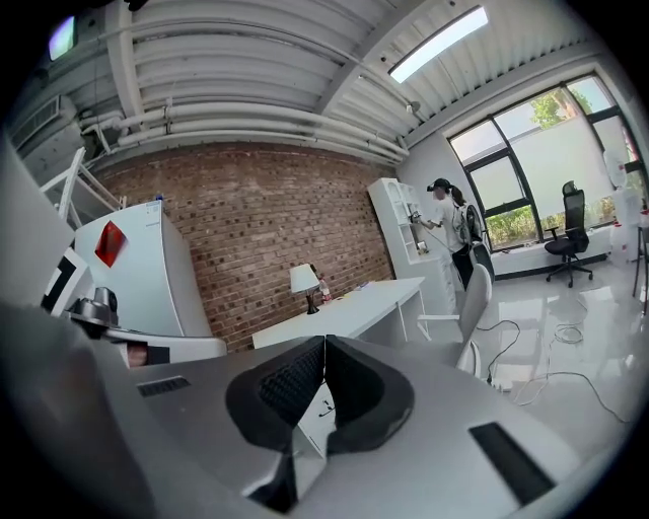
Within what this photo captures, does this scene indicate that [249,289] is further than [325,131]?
No

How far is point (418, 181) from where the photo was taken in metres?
2.366

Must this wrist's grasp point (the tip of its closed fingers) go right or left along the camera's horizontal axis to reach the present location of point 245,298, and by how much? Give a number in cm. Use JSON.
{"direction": "left", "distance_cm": 60.8}

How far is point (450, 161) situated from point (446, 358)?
2846 mm

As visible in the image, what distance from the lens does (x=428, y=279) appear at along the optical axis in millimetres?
1554

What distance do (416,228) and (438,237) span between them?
1.363 ft

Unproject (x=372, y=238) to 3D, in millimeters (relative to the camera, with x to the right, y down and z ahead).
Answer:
(582, -272, 1889)

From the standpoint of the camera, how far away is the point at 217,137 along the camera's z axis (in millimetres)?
1052

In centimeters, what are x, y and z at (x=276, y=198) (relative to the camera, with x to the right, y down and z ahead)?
(-46.8, -57.7, 133.1)

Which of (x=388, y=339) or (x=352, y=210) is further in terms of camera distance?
(x=352, y=210)

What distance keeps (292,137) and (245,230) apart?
1142mm

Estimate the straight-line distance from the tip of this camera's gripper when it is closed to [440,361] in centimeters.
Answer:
88.4

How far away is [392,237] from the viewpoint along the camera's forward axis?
1.821 meters

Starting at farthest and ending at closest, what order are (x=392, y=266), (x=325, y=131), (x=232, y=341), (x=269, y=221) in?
(x=392, y=266) > (x=325, y=131) > (x=269, y=221) > (x=232, y=341)

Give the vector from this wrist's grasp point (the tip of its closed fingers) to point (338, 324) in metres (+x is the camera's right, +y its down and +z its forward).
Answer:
(0.067, 0.287, 0.664)

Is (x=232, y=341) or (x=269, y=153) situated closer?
(x=232, y=341)

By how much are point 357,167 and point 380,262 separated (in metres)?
1.405

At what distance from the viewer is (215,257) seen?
1.005 meters

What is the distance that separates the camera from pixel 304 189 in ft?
4.937

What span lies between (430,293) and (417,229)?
1335mm

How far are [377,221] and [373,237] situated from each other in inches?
11.06

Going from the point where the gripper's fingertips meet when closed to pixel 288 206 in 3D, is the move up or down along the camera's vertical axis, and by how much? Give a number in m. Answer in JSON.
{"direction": "up", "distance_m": 0.562}

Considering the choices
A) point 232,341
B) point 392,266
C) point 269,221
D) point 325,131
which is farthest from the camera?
point 392,266

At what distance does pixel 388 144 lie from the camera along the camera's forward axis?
187.9cm

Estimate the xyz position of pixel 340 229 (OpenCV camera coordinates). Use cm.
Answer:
(14.7, -33.3, 164.4)

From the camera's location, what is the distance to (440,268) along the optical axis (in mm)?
1435

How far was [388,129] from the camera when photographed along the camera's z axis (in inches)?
78.44
